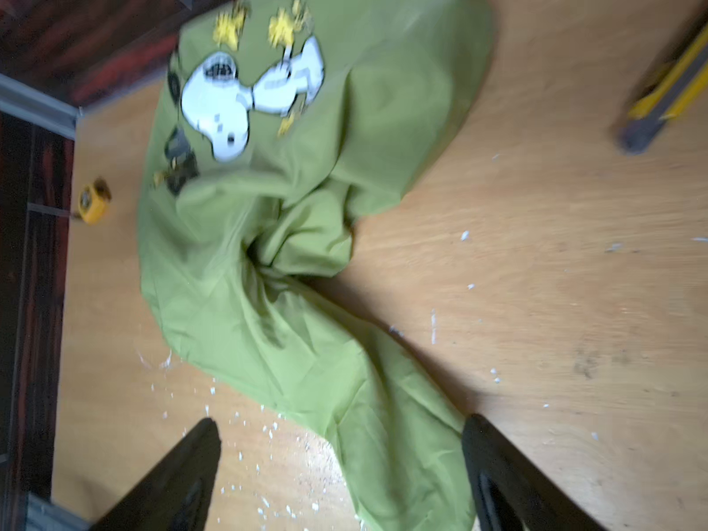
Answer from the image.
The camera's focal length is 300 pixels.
the spot at pixel (305, 448) observed depth - 34 cm
Distance (the spot at pixel (436, 498), the spot at pixel (305, 448)) - 17 cm
3D distance between the spot at pixel (27, 479) and the spot at pixel (353, 113) - 88 cm
farther from camera (the spot at pixel (436, 498) vs the spot at pixel (536, 139)) - The spot at pixel (536, 139)
